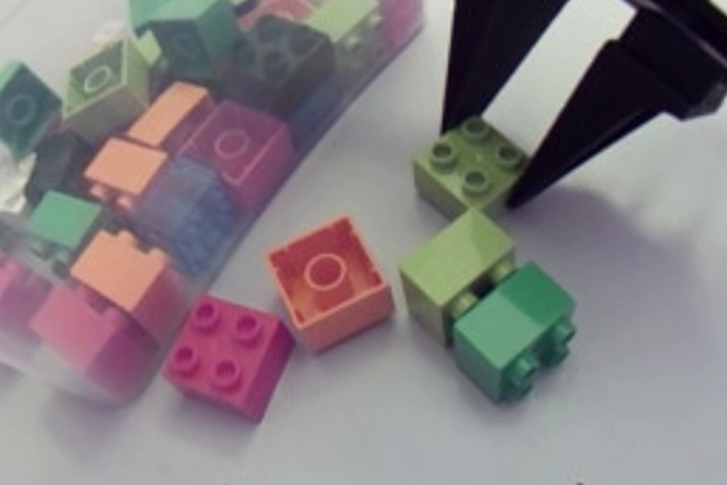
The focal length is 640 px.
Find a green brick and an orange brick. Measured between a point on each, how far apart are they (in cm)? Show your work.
Green brick: pixel (463, 263), depth ~ 18.7 cm
Orange brick: pixel (325, 272), depth ~ 20.8 cm
Difference across the image ~ 4.3 cm
Depth difference = 20.8 - 18.7 = 2.1 cm
Straight-line distance = sqrt(difference across the image**2 + depth difference**2) = sqrt(4.3**2 + 2.1**2) = 4.8 cm
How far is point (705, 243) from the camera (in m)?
0.216
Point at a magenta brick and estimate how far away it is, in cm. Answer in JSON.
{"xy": [238, 145], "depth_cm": 20.1}
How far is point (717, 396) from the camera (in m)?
0.194
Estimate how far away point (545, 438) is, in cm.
19.5
